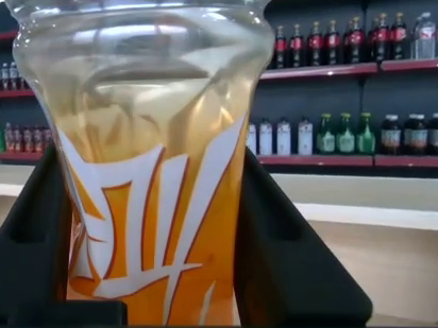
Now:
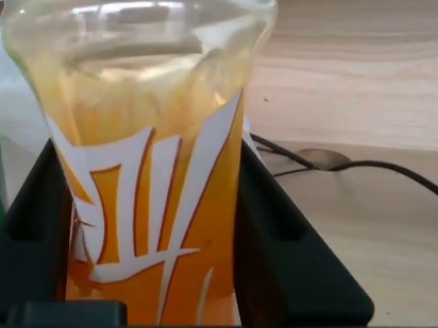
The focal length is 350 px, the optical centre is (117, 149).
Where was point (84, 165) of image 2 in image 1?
moved
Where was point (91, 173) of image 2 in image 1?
moved
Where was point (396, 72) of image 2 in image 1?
hidden
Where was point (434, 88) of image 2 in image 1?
hidden
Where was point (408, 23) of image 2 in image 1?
hidden
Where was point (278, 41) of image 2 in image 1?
hidden
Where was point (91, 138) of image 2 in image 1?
moved
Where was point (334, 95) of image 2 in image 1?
hidden
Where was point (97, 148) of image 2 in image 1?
moved
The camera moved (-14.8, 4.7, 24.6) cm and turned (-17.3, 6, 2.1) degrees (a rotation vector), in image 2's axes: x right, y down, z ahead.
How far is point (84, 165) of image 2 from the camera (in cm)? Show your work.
In image 1: it moved, so can't triangulate
Depth ~ 8.0 cm
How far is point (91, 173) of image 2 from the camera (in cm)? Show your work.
In image 1: it moved, so can't triangulate
Depth ~ 8.0 cm
